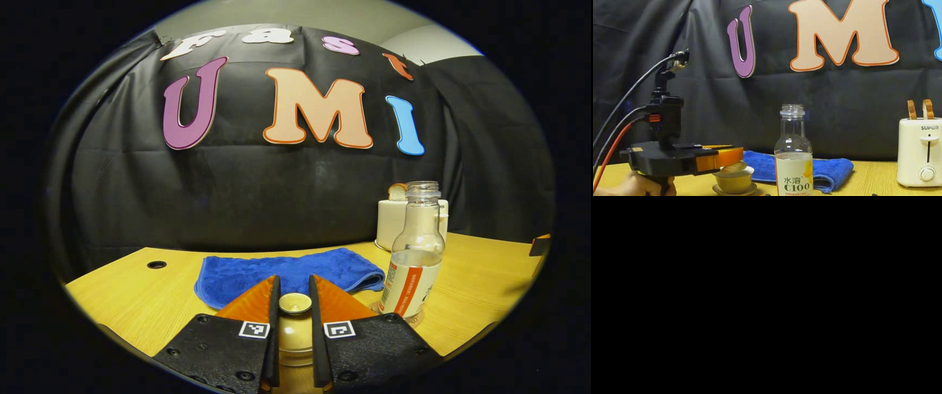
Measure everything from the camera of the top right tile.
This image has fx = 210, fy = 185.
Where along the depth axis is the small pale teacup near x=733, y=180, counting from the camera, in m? 0.369 m
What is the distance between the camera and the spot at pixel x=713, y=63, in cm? 99.3 cm
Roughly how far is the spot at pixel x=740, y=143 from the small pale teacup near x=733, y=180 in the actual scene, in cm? 52.6 cm
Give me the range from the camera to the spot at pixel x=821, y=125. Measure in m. 0.689 m
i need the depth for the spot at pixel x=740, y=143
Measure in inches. 35.1 in
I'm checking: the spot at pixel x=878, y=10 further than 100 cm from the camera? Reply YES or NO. NO
